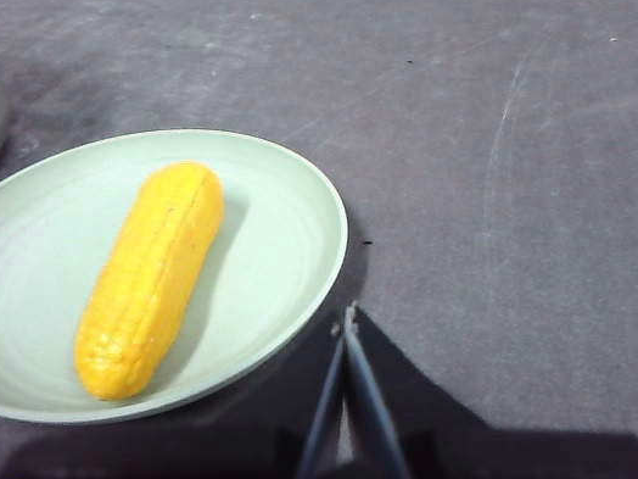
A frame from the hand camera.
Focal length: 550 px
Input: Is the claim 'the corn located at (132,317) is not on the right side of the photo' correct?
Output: yes
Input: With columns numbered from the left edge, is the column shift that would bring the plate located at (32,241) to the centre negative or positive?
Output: positive
